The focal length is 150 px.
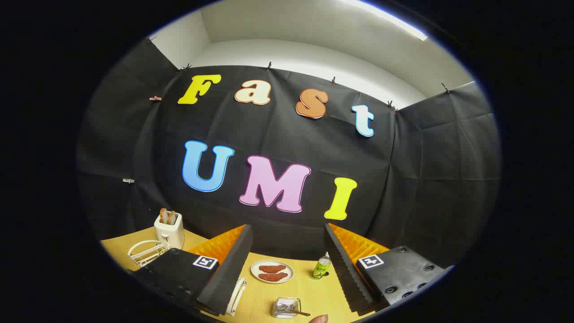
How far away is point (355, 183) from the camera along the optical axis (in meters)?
0.855

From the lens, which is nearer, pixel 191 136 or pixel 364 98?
pixel 191 136

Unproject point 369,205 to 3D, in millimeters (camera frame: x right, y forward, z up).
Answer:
(537, 866, -294)

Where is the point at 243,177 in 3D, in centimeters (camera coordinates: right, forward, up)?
(-25.6, 77.2, -6.2)

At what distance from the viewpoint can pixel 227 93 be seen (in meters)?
0.780

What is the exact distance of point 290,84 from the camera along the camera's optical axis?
0.833m

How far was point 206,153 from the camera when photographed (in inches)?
29.46

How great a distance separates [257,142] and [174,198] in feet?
2.253

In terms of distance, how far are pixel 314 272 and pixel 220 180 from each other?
732 millimetres

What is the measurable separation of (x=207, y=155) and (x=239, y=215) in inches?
16.99

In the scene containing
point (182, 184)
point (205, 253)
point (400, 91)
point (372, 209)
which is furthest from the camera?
point (400, 91)

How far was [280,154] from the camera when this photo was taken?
80.3cm

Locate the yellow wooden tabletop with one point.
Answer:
(309,291)

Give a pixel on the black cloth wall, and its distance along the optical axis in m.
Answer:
(403, 179), 0.780 m

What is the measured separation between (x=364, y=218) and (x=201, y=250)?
1.020 meters

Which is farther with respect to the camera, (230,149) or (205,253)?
(230,149)

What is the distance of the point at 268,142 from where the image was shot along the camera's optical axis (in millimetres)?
799

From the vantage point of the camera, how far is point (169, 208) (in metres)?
0.699

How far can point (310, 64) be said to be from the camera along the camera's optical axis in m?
0.913
